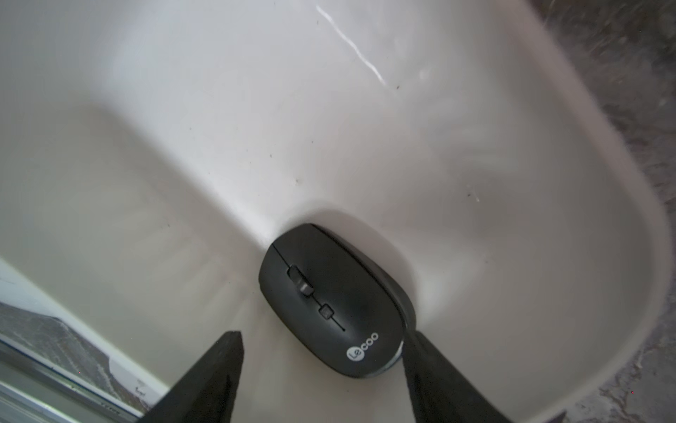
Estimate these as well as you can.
[request] How far apart are the jaw tips and the mouse?
[reply] 0.032 m
[request] How much distance separates the camera from the box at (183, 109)?
[reply] 0.131 m
[request] sideways move needed to align with the box?
[reply] 0.079 m to the left
[request] In the image, to point at the box, up or down for the end effector?
[reply] Up
